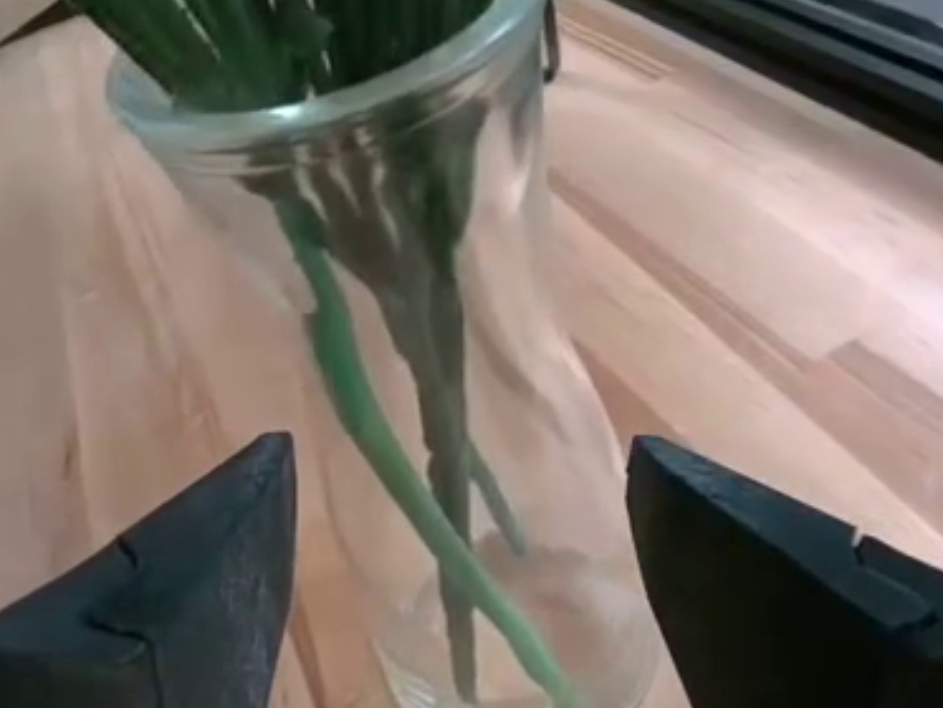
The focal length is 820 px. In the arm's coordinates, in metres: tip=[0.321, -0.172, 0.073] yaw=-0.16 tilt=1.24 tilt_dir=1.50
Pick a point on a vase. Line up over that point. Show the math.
Vase: at (372, 188)
Where the gripper would land: (476, 462)
Offset right in the picture: about -0.002 m
Offset up in the picture: about 0.001 m
Picture right, in the arm's axes = (cos(yaw), sin(yaw)) = (cos(-0.16), sin(-0.16)) = (0.987, -0.159)
Picture up, in the arm's axes = (-sin(yaw), cos(yaw)) = (0.159, 0.987)
Move = offset right * picture right + offset up * picture up = -0.002 * (0.987, -0.159) + 0.001 * (0.159, 0.987) = (-0.002, 0.001) m
New position = tip + move = (0.321, -0.172) + (-0.002, 0.001) = (0.319, -0.171) m
Length of the move = sqrt((-0.002)^2 + 0.001^2) = 0.002 m
Lined up before the move (within 0.02 m)? 0.002 < 0.02, so yes
